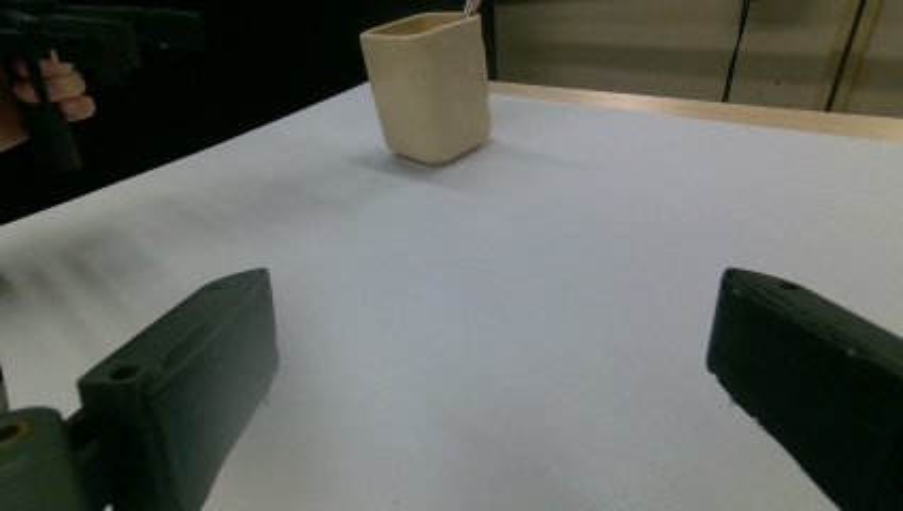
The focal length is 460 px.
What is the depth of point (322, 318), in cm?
26.7
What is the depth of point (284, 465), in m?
0.19
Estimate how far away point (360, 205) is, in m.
0.37
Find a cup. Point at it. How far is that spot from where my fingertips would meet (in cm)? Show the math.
Where the fingertips would meet: at (487, 281), depth ≈ 11.2 cm
Cup: at (424, 54), depth ≈ 35.0 cm
Forward = object depth - fingertip depth = 35.0 - 11.2 = 23.8 cm
Right of the fingertips ≈ -2.8 cm
Down from the fingertips ≈ -15.8 cm
Straight-line distance = sqrt(forward^2 + right^2 + down^2) = sqrt(23.8^2 + (-2.8)^2 + (-15.8)^2) = 28.7 cm
